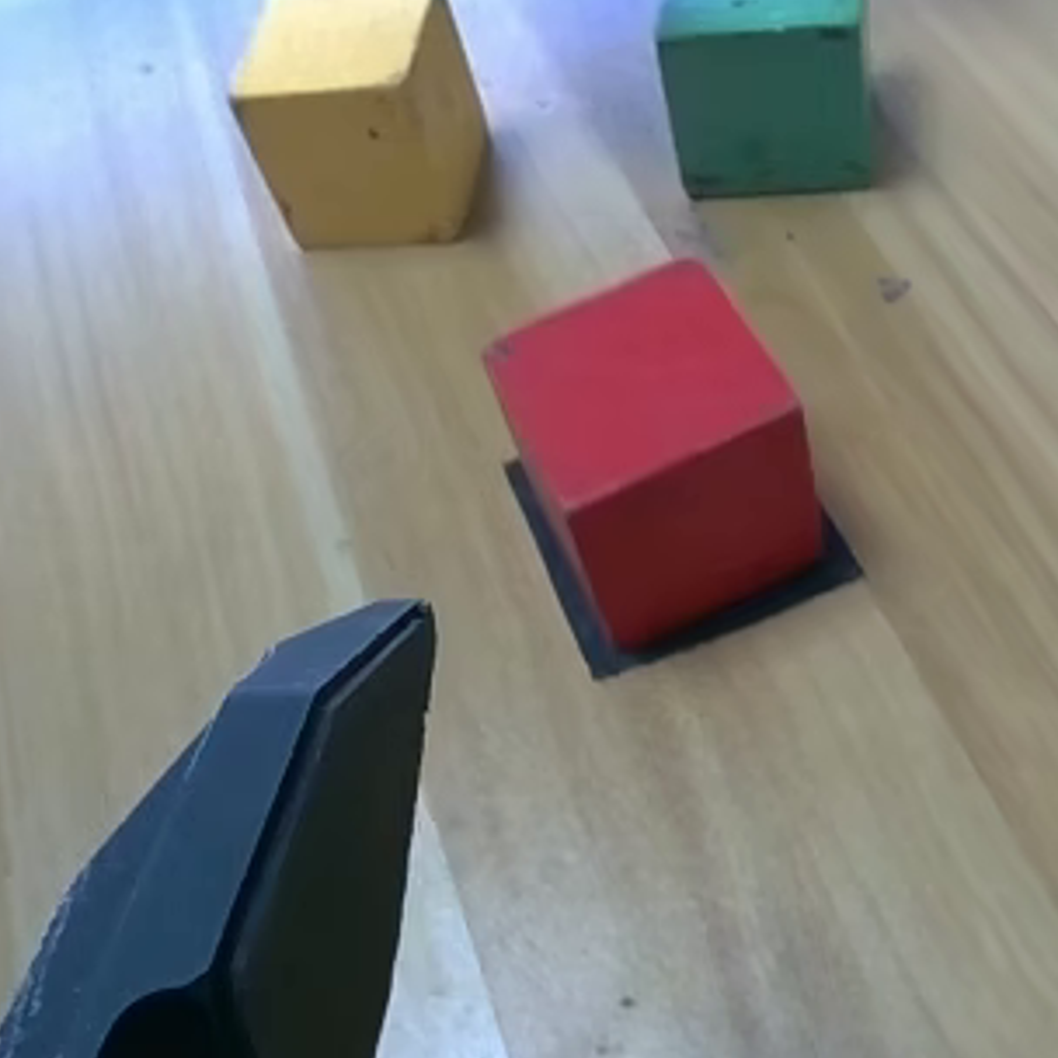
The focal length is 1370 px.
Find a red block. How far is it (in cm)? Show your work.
Pixel: (652, 415)
Edges: (594, 296), (738, 598)
Apparent size = sqrt((738 - 594)^2 + (598 - 296)^2) = 335 px
Physical size: about 5.4 cm
Depth = focal length * physical size / apparent size = 1370 * 5.4 / 335 = 22.1 cm
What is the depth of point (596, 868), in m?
0.207
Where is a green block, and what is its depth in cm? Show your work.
Pixel: (760, 26)
Edges: (659, 59), (864, 49)
Apparent size = sqrt((864 - 659)^2 + (59 - 49)^2) = 205 px
Physical size: about 4.0 cm
Depth = focal length * physical size / apparent size = 1370 * 4.0 / 205 = 26.7 cm
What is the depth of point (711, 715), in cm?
21.9
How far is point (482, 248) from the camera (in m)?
0.293
